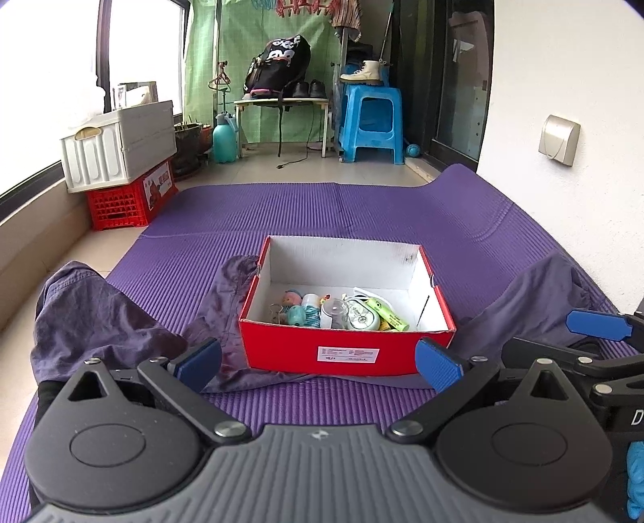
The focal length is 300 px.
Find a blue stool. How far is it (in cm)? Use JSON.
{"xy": [372, 120], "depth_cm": 148.9}
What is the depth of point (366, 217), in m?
0.904
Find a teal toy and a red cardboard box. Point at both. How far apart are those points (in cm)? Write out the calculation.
Teal toy: at (296, 314), depth ≈ 45.7 cm
Red cardboard box: at (346, 352), depth ≈ 38.2 cm
Offset across the image ≈ 8.1 cm
Depth offset = 45.7 − 38.2 = 7.5 cm
Total distance = √(offset across the image² + depth offset²) = √(8.1² + 7.5²) = 11.0 cm
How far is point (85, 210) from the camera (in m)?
0.785
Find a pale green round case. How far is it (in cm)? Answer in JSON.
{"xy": [362, 318], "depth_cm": 46.1}
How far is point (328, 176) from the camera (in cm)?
128.9
